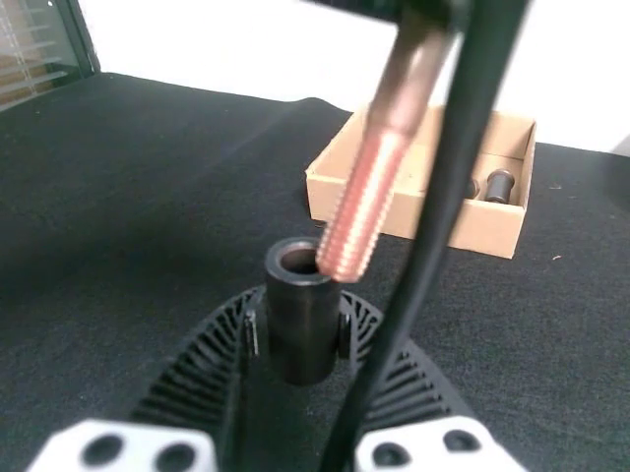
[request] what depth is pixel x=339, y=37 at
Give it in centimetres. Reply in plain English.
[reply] The z-distance from the camera to pixel x=339, y=37 is 44.9 centimetres.
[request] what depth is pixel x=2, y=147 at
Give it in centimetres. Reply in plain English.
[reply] The z-distance from the camera to pixel x=2, y=147 is 48.3 centimetres.
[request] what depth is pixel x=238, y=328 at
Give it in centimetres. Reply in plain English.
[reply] The z-distance from the camera to pixel x=238, y=328 is 10.7 centimetres.
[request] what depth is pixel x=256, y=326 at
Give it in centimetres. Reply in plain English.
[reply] The z-distance from the camera to pixel x=256, y=326 is 11.3 centimetres.
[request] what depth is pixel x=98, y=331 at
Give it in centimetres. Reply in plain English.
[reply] The z-distance from the camera to pixel x=98, y=331 is 27.7 centimetres.
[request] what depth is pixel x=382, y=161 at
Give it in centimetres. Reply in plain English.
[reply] The z-distance from the camera to pixel x=382, y=161 is 7.6 centimetres.
